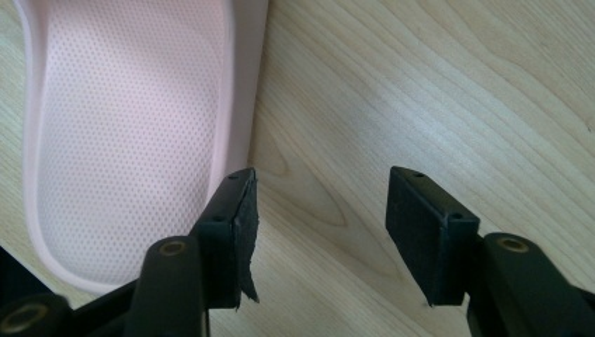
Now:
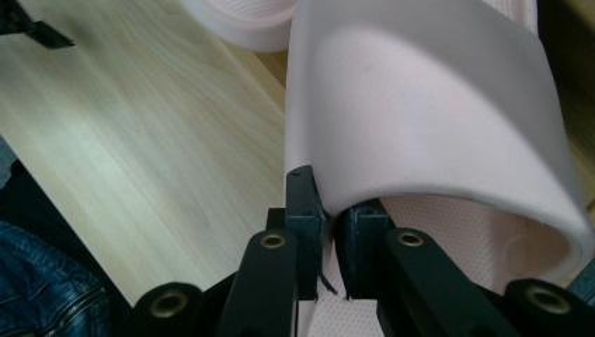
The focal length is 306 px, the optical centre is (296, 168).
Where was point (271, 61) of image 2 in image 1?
out of view
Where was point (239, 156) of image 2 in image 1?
out of view
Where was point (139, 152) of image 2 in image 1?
out of view
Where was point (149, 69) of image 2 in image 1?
out of view
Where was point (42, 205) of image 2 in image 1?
out of view
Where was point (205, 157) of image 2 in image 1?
out of view
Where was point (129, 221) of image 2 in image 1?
out of view
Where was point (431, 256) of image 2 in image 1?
on the gripper
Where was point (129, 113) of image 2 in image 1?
out of view
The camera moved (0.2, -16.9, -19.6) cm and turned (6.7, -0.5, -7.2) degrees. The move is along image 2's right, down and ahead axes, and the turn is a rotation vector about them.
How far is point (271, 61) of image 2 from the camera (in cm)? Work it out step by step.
Match in image 1: out of view, so can't triangulate
Estimated depth ≈ 39.0 cm
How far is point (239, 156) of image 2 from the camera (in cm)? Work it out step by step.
Match in image 1: out of view, so can't triangulate
Estimated depth ≈ 37.3 cm
